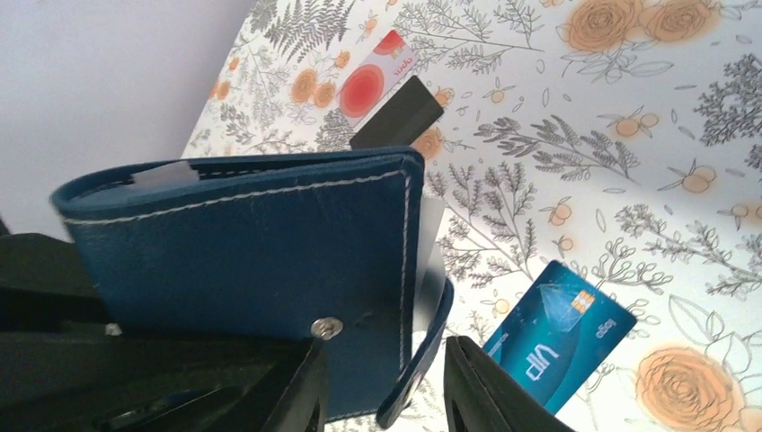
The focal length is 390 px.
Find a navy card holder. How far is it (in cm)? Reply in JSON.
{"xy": [265, 249], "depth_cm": 8.6}
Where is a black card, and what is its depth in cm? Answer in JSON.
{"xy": [411, 112], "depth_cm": 32.5}
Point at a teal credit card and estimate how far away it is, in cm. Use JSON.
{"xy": [564, 326], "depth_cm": 22.2}
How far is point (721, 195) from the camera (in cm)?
19.3
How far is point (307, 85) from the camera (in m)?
0.419
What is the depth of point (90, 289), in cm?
9.8
